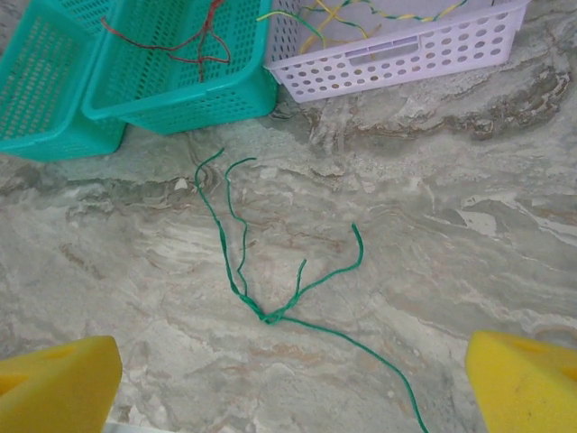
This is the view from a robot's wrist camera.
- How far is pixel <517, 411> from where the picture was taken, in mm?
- 76 mm
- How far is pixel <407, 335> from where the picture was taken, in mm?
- 308 mm
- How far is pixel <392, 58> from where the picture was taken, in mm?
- 353 mm
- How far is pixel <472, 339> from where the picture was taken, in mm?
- 93 mm
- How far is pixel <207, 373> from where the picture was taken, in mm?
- 368 mm
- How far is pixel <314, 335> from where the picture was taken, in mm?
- 340 mm
